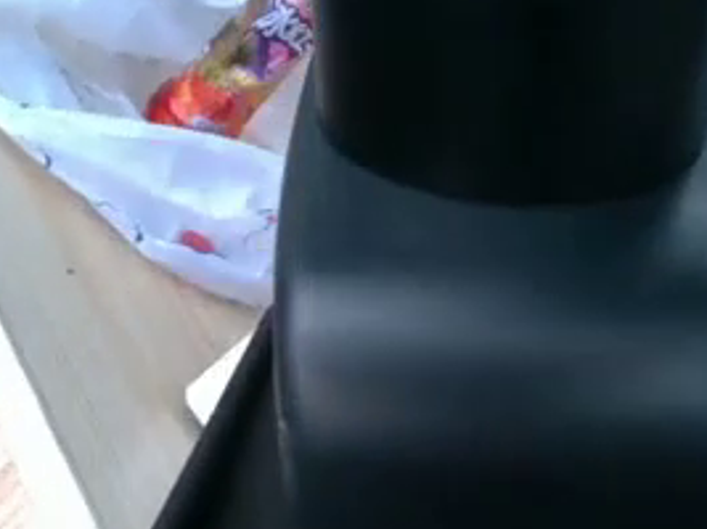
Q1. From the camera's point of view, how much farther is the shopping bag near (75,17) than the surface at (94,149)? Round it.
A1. 12 cm

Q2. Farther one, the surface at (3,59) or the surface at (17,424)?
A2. the surface at (3,59)

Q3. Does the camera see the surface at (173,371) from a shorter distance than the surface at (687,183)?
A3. no

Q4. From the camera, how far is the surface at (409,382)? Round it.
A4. 6 cm

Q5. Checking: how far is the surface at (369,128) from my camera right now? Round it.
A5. 6 cm

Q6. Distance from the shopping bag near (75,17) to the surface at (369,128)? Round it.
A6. 50 cm

